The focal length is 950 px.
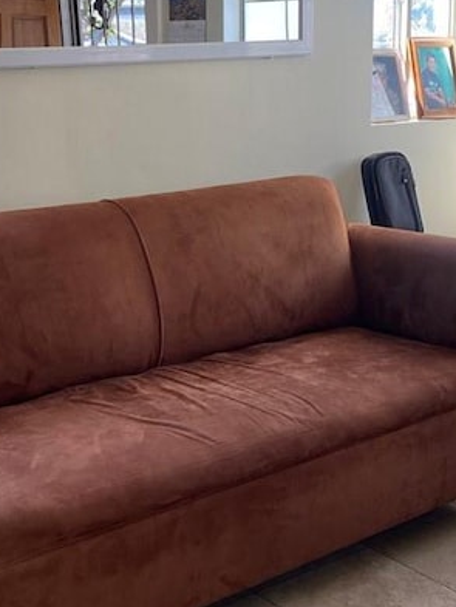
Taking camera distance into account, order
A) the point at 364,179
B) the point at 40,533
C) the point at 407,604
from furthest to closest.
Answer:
the point at 364,179, the point at 407,604, the point at 40,533

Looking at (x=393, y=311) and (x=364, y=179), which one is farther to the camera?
(x=364, y=179)

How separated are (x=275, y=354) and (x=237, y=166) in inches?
32.4

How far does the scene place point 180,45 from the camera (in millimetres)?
3080

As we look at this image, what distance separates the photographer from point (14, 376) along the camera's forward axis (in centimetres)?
241

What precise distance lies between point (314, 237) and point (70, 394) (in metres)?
1.08

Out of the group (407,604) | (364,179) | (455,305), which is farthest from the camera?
(364,179)

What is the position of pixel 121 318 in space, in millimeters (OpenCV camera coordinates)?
(-297, 42, 2641)

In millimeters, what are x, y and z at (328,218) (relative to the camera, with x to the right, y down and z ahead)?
(334, -288, 3232)

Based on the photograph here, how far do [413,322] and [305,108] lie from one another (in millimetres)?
946

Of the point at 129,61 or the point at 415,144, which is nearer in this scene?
the point at 129,61

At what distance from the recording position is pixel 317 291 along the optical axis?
3.13 metres

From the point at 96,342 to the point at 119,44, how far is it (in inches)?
39.1

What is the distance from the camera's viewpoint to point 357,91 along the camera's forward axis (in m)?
3.69

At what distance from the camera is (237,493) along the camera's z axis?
2.23 metres

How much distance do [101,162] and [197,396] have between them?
924mm

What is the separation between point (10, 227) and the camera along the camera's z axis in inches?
99.5

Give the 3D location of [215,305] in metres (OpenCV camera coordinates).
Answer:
(-0.04, 0.00, 2.87)

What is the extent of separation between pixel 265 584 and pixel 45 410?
0.75m

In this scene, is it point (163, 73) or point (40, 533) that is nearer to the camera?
point (40, 533)

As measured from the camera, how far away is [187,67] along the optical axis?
124 inches

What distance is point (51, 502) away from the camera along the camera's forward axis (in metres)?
1.93

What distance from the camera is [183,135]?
3187mm
